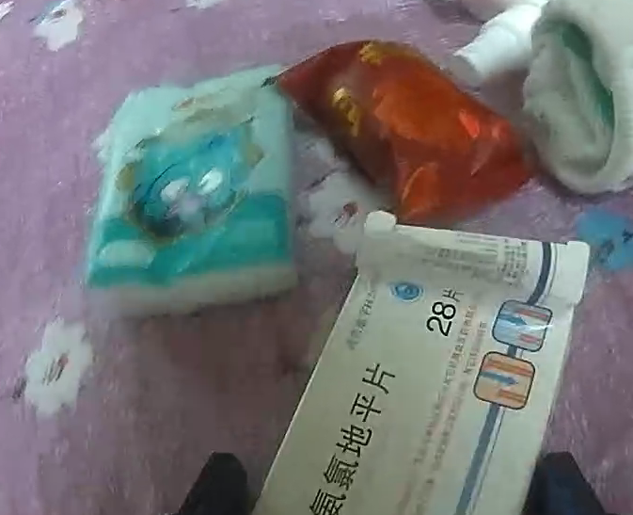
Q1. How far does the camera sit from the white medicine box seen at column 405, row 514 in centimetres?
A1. ~10.5 centimetres

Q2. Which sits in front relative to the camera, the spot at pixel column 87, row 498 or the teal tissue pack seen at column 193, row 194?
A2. the spot at pixel column 87, row 498

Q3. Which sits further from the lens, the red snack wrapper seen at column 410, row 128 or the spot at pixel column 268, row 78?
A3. the spot at pixel column 268, row 78

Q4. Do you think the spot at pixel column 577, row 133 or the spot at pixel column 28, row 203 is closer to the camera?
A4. the spot at pixel column 577, row 133

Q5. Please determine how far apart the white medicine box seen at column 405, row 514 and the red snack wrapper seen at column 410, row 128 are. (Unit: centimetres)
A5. ~8.9 centimetres

